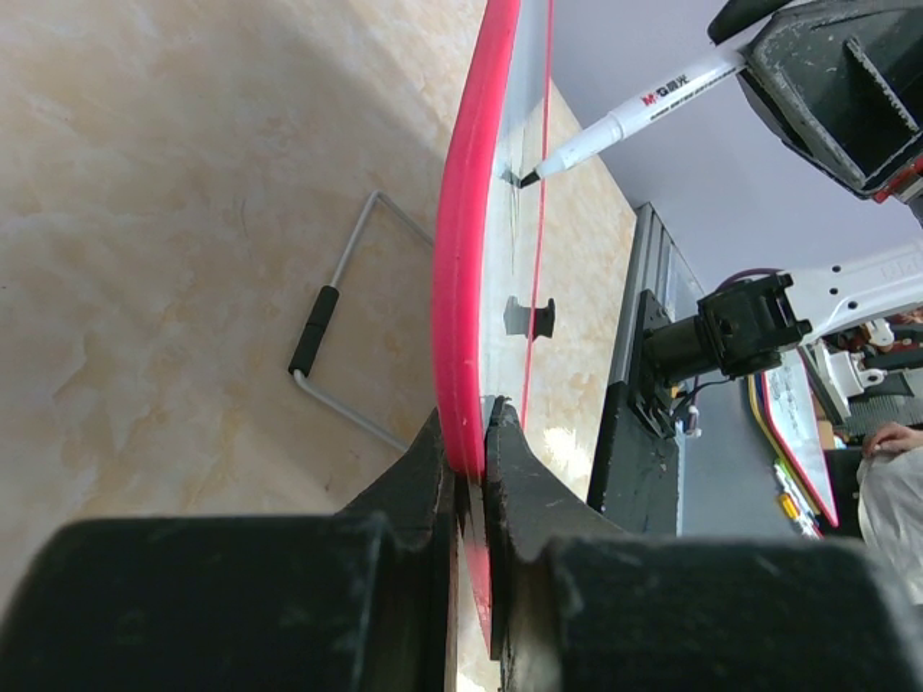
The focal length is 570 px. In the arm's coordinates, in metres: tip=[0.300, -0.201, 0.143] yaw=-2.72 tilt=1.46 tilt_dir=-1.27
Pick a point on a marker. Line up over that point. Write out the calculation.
Marker: pixel (723, 64)
Spot straight below the gripper: (244, 507)
Error right in the image ≈ 0.031 m
Error up in the image ≈ 0.105 m
Image right, in the arm's axes = (cos(yaw), sin(yaw)) = (cos(-2.72), sin(-2.72)) = (-0.912, -0.409)
Image up, in the arm's axes = (-sin(yaw), cos(yaw)) = (0.409, -0.912)
Move = error right × image right + error up × image up = 0.031 × (-0.912, -0.409) + 0.105 × (0.409, -0.912) = (0.015, -0.108) m
Target = tip + move = (0.300, -0.201) + (0.015, -0.108) = (0.315, -0.309) m
Distance to move = √(0.015² + (-0.108)²) = 0.109 m
Lined up before the move (within 0.02 m)? 0.109 ≥ 0.02, so no
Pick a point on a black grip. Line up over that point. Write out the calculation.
Black grip: pixel (322, 313)
Spot straight below the gripper: (244, 507)
Error right in the image ≈ 0.016 m
Error up in the image ≈ 0.100 m
Image right, in the arm's axes = (cos(yaw), sin(yaw)) = (cos(-2.72), sin(-2.72)) = (-0.912, -0.409)
Image up, in the arm's axes = (-sin(yaw), cos(yaw)) = (0.409, -0.912)
Move = error right × image right + error up × image up = 0.016 × (-0.912, -0.409) + 0.100 × (0.409, -0.912) = (0.026, -0.098) m
Target = tip + move = (0.300, -0.201) + (0.026, -0.098) = (0.326, -0.299) m
Distance to move = √(0.026² + (-0.098)²) = 0.101 m
Lined up before the move (within 0.02 m)? 0.101 ≥ 0.02, so no
